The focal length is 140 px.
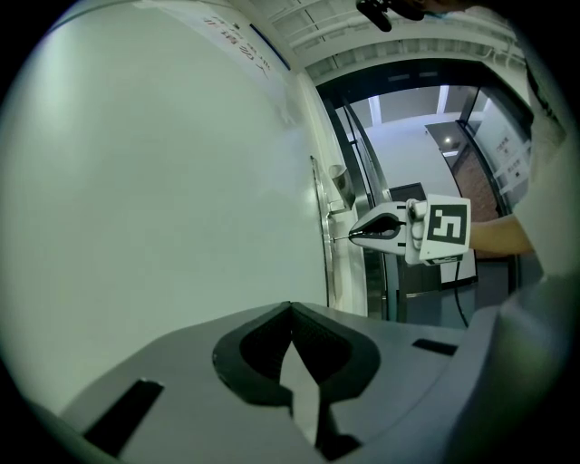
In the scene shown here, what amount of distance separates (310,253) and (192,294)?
16.3 cm

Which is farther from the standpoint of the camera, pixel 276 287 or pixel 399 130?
pixel 399 130

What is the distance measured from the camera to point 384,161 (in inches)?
107.07

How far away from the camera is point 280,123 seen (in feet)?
0.650

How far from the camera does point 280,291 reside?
13.1cm

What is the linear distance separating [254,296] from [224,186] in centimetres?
9.1

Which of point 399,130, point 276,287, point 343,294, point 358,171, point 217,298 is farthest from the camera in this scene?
point 399,130

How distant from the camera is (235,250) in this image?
0.318 ft

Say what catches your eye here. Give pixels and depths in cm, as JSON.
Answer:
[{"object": "plate", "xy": [328, 254], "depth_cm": 24.7}, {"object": "key", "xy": [339, 238], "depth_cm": 29.1}]

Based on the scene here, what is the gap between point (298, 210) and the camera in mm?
194

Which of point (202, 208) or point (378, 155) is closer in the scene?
point (202, 208)

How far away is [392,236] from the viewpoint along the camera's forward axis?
0.648 feet

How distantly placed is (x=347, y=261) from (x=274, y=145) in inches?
10.88

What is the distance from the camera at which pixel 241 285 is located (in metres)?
0.095

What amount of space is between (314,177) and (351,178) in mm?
443

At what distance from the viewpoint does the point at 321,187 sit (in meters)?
0.282

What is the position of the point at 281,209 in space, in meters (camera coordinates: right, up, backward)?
(-0.008, 0.026, -0.158)

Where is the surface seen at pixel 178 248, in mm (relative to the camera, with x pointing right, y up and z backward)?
(-61, -9, -64)
